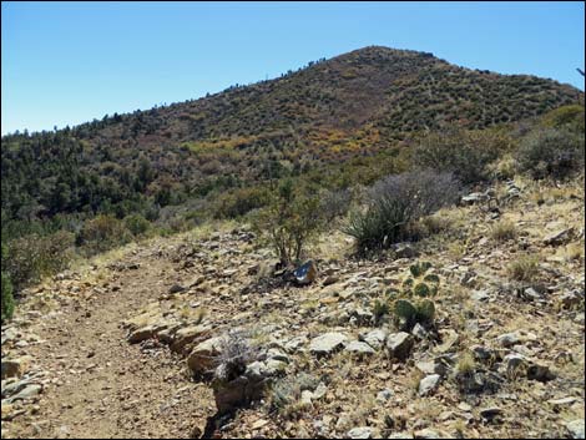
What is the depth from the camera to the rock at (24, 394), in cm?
490.2
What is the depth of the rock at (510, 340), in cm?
439.5
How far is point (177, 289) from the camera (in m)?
8.492
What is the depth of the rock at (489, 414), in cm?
365.0
